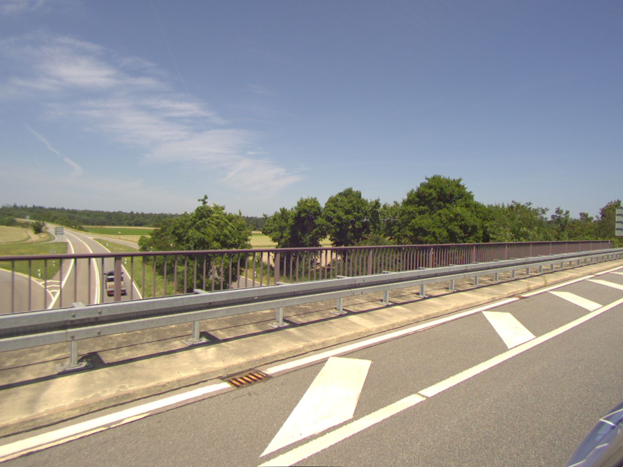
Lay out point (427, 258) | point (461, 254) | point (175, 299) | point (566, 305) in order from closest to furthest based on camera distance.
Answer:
point (566, 305), point (427, 258), point (461, 254), point (175, 299)

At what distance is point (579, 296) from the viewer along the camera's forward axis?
9288 mm

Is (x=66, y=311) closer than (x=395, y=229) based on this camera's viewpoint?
Yes

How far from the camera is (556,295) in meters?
9.48

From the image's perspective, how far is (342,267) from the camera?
7916 mm

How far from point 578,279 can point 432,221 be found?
27233 millimetres

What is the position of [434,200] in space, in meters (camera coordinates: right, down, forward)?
(13.01, -3.41, 41.24)

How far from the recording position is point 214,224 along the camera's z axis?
37.7 m

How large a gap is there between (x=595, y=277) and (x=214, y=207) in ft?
101

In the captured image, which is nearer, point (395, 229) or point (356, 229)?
point (395, 229)

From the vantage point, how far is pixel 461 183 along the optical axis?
43.7m

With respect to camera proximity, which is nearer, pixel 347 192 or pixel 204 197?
pixel 204 197

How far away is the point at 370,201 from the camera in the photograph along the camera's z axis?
53.8 meters

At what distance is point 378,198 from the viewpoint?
49.1 m

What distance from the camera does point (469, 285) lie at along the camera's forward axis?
33.5ft

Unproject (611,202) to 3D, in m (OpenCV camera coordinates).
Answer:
(44.17, -4.35, 58.10)

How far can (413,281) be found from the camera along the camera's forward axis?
24.4 feet

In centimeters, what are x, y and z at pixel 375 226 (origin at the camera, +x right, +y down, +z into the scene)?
(842, -89, 5099)

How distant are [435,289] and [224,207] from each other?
32106 millimetres

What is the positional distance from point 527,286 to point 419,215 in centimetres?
3136

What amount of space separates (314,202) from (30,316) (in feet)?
115

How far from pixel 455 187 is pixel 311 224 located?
69.6 feet

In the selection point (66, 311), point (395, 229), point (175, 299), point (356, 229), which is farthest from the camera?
point (356, 229)
